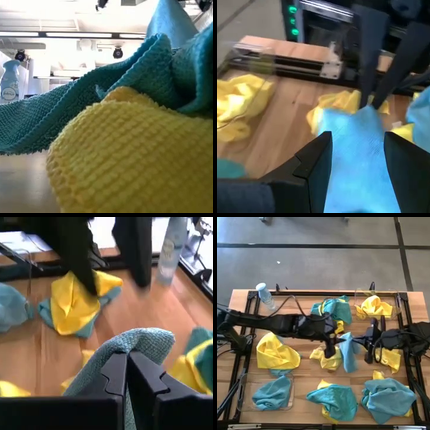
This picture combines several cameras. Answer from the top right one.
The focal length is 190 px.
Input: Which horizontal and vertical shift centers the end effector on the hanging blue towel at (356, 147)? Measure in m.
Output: left 0.002 metres; down 0.010 metres
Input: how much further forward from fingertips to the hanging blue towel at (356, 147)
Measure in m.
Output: 0.011 metres
